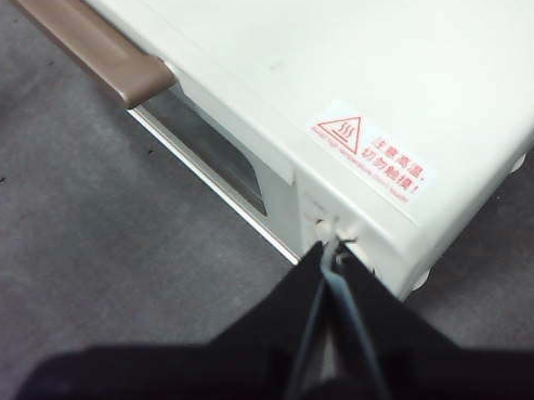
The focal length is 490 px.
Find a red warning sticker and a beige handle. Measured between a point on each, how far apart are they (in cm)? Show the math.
Red warning sticker: pixel (379, 159), depth ≈ 19.2 cm
Beige handle: pixel (133, 74), depth ≈ 22.1 cm
Offset in the image plane ≈ 11.5 cm
Depth offset = 22.1 − 19.2 = 2.9 cm
Straight-line distance = √(offset in the image plane² + depth offset²) = √(11.5² + 2.9²) = 11.9 cm
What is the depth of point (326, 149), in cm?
19.3
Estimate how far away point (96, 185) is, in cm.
40.6
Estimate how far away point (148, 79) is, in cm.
22.1
